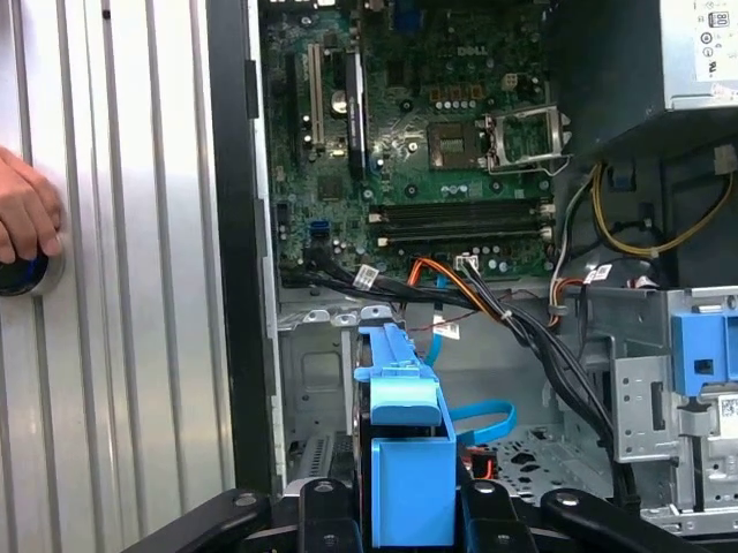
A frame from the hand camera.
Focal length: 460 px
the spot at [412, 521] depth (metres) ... 0.111
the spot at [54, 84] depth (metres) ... 0.420
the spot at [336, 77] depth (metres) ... 0.398
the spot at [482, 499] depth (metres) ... 0.109
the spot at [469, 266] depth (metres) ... 0.378
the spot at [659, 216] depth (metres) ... 0.416
